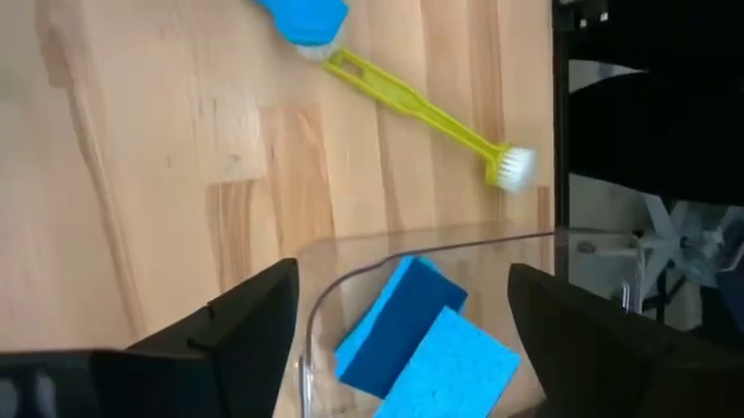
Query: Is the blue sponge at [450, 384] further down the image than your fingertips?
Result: yes
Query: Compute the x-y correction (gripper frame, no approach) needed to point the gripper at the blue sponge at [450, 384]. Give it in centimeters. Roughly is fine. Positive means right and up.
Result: (4, -15)
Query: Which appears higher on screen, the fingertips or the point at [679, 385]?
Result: the fingertips
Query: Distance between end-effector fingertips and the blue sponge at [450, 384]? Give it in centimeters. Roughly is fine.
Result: 20
